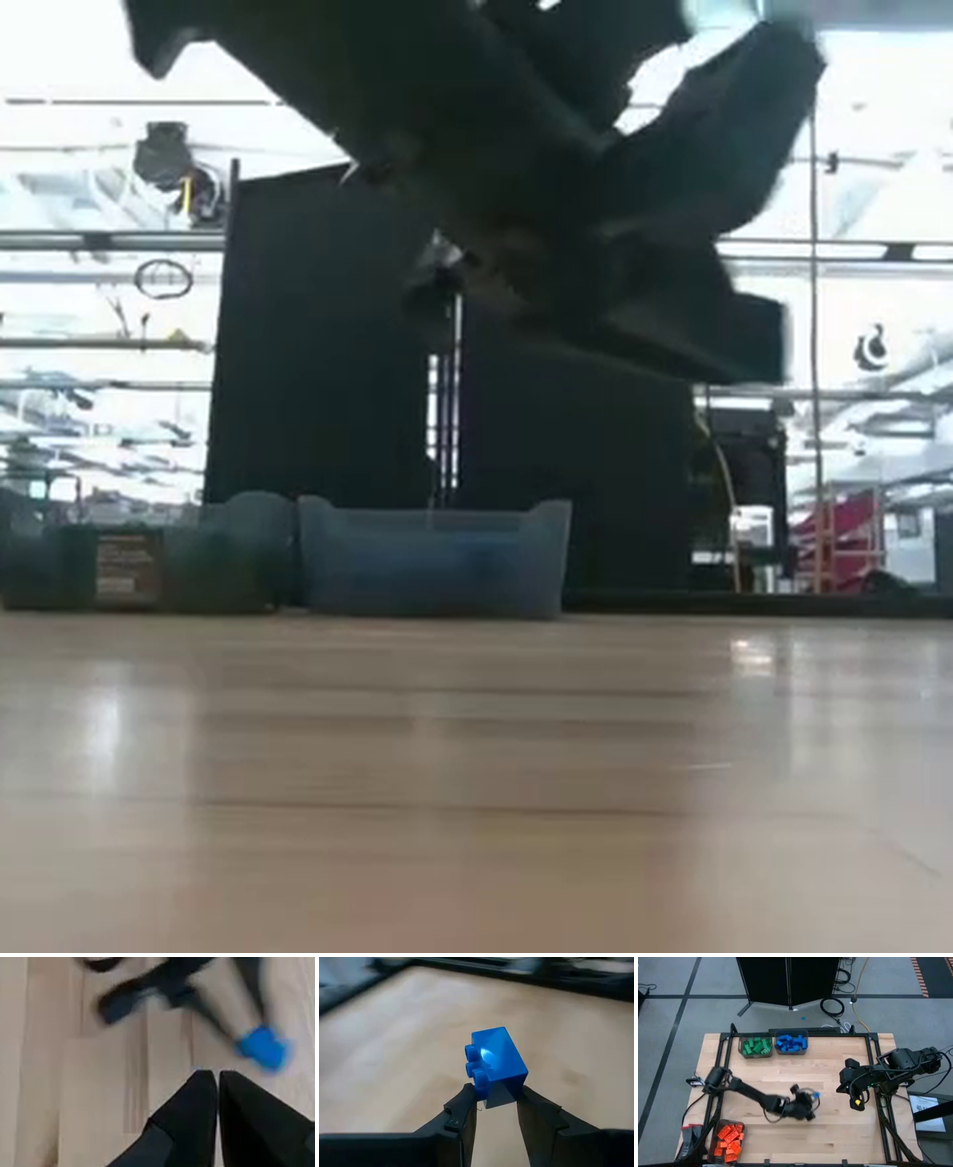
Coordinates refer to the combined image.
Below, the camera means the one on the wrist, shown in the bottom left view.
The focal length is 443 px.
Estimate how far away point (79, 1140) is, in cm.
44.3
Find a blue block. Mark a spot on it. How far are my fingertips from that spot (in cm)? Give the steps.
Where the fingertips would meet: at (221, 1085), depth ≈ 10.9 cm
Blue block: at (260, 1049), depth ≈ 32.8 cm
Ahead = object depth - fingertip depth = 32.8 - 10.9 = 21.9 cm
Right of the fingertips ≈ 5.1 cm
Down from the fingertips ≈ 1.1 cm
Total distance = sqrt(ahead^2 + right^2 + down^2) = sqrt(21.9^2 + 5.1^2 + 1.1^2) = 22.5 cm
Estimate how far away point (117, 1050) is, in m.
0.467
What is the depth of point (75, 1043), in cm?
47.4
